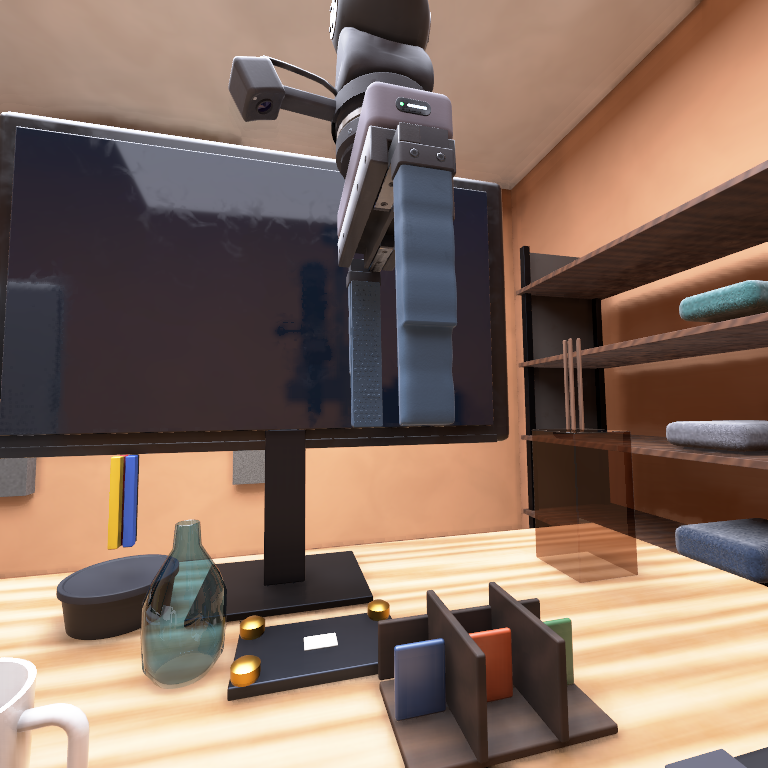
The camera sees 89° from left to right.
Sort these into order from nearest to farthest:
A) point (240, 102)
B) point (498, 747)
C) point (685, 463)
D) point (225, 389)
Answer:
point (240, 102), point (498, 747), point (225, 389), point (685, 463)

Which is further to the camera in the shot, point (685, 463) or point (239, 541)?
point (239, 541)

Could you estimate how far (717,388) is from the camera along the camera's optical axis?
1617 millimetres

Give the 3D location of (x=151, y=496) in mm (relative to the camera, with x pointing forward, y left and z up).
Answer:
(2366, 1426, -690)

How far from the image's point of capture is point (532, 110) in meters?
2.30

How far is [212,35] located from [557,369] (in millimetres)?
2340

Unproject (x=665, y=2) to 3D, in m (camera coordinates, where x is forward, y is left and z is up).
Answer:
(1.693, -1.236, 1.675)

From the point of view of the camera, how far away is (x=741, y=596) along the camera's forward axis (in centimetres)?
54.7

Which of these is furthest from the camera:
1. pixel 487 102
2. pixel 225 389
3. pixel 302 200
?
pixel 487 102

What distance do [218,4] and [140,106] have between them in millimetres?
890

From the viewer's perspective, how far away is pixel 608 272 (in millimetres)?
1693

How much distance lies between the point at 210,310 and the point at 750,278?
76.80 inches

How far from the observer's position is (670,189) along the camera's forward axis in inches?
71.75

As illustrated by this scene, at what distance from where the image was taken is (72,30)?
1792 millimetres

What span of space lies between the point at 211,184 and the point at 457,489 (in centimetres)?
263.7

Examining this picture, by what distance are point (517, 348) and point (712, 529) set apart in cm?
197.9

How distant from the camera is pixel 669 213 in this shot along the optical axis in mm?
1210

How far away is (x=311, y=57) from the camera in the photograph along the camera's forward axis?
6.368ft

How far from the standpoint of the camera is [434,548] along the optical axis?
0.75 metres

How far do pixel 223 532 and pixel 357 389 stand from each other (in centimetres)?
254.3

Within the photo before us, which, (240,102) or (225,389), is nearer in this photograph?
(240,102)

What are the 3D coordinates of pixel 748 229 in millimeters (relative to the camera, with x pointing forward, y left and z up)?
(1294, -1223, 518)

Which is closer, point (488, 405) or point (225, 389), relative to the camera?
point (225, 389)
